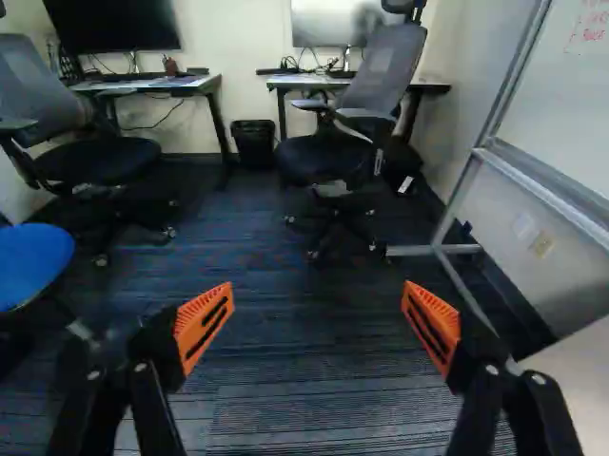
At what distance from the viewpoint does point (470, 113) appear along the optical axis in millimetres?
1342

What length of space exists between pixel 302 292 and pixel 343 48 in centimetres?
174.6

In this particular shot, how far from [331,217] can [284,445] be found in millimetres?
1127

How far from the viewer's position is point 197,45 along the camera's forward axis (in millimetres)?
1665

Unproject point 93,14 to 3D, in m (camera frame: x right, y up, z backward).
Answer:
(-1.441, 1.467, -1.399)

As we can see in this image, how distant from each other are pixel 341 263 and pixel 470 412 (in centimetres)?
121.5

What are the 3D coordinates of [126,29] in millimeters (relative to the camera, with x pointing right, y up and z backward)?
(-1277, 1421, -1493)

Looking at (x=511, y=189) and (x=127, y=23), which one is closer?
(x=511, y=189)

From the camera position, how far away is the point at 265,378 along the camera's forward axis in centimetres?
85.8

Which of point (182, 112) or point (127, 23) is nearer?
point (127, 23)

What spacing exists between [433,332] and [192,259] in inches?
54.67

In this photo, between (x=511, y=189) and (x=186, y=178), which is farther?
(x=186, y=178)

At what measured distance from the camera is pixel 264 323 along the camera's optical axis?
3.353 feet

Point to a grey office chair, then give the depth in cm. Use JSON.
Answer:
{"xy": [382, 85], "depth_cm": 95.7}

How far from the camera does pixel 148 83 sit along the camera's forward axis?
1439 mm

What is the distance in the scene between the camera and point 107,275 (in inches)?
46.88

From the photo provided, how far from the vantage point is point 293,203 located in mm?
1739

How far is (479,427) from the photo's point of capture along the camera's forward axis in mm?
80
